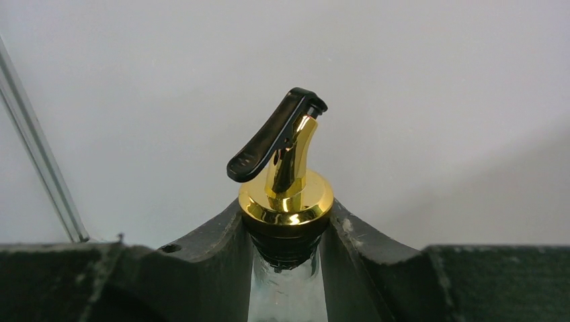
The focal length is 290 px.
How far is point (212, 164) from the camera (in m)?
0.451
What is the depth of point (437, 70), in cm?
27.8
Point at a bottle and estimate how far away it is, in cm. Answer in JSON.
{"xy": [286, 198], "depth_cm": 10.3}
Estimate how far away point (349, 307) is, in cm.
7.3
